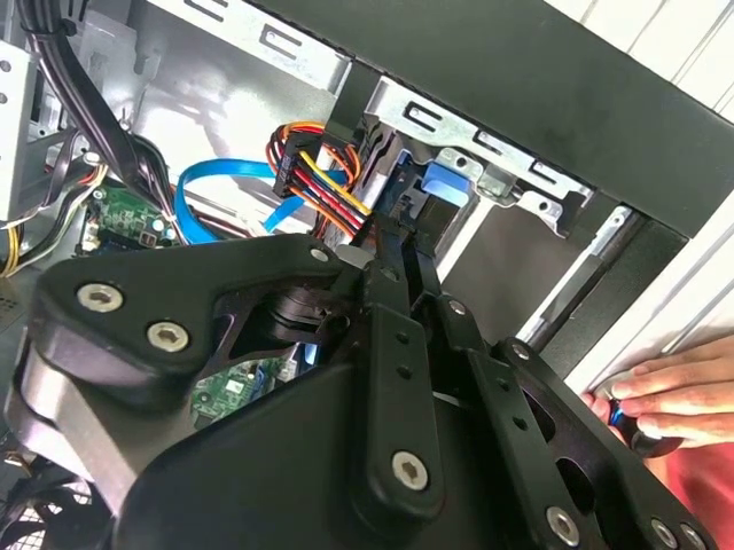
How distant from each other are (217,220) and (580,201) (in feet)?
0.826

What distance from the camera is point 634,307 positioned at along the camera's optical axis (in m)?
0.383

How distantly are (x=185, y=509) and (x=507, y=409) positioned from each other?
0.058 m

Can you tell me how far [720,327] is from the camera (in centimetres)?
39.6

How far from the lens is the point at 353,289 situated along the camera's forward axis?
11.5 cm

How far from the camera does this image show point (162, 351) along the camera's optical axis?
0.216 feet

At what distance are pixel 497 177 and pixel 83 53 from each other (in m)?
0.213

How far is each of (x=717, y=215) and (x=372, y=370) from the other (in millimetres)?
382

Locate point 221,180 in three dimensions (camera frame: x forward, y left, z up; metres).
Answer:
(0.322, 0.101, 0.065)

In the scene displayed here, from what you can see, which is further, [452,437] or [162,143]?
[162,143]

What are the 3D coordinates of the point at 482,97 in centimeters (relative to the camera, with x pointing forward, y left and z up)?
(13.5, -3.5, 5.2)

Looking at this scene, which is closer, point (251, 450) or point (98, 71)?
point (251, 450)

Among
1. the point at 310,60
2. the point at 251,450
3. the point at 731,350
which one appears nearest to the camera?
the point at 251,450

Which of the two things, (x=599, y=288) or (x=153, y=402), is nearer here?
(x=153, y=402)

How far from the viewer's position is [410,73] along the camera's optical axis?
132 millimetres

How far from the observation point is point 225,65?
286mm

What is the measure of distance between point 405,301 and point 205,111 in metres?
0.248

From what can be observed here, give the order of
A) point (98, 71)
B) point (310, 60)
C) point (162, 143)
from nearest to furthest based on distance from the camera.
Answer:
point (310, 60) < point (98, 71) < point (162, 143)

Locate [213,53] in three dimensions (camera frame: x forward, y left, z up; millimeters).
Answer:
(282, 94, 137)

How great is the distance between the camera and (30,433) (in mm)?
75

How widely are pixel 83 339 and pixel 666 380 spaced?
43.5 cm

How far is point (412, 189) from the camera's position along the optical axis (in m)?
0.169

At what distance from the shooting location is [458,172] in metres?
0.161
